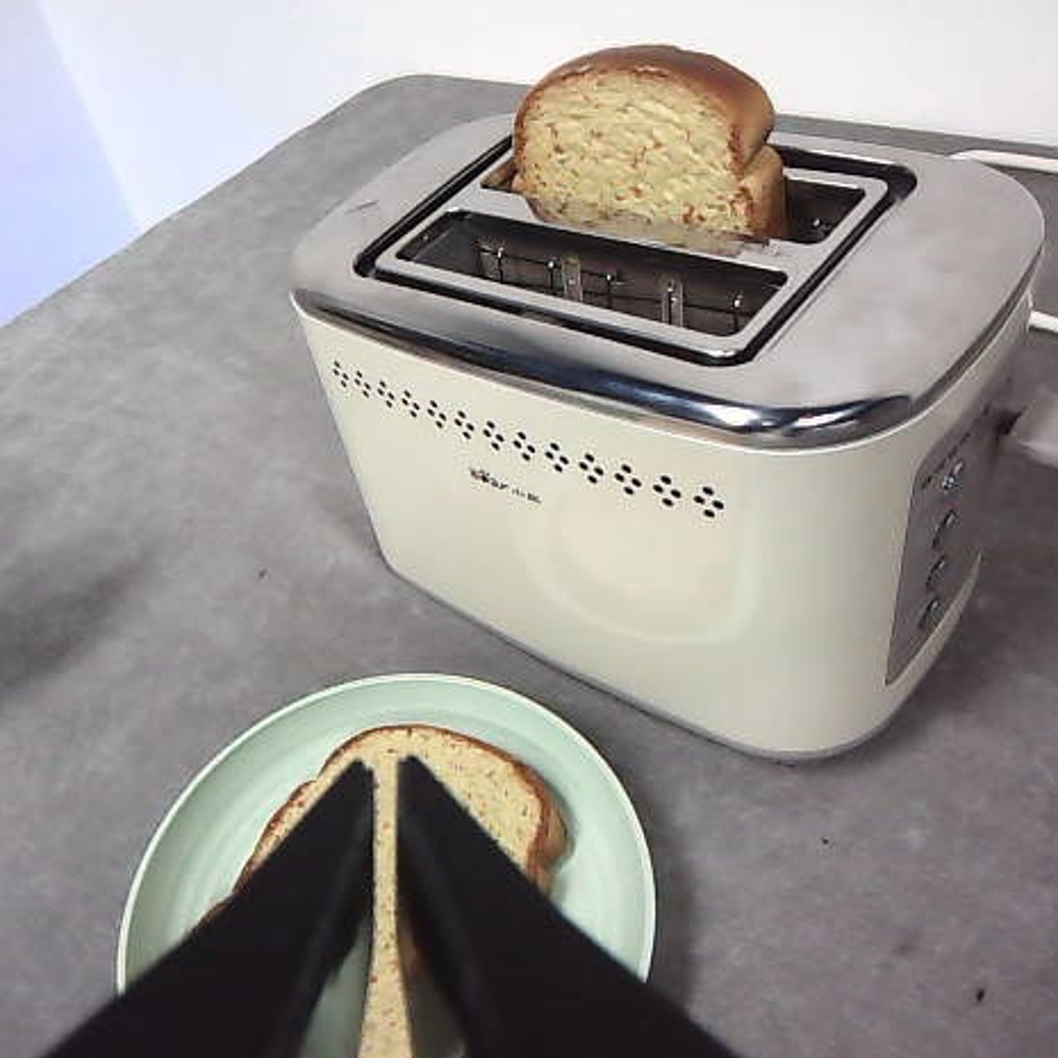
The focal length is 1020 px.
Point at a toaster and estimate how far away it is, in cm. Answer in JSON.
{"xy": [692, 460], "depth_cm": 30.3}
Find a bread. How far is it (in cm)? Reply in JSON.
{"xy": [647, 135], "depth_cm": 36.3}
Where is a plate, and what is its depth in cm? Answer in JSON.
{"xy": [203, 842], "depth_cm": 43.8}
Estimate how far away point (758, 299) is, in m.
0.324
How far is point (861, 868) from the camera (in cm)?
36.7
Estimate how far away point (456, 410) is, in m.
0.365
